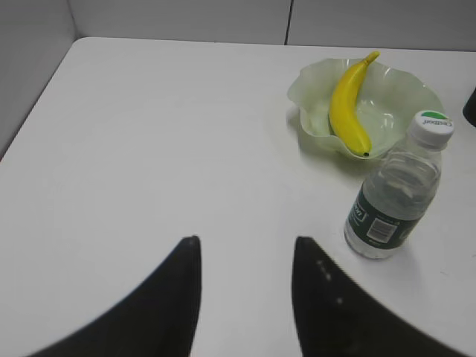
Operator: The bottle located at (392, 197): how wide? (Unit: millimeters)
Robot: It's about 55 mm across.
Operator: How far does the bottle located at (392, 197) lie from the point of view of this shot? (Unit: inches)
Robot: 13.0 in from the camera.
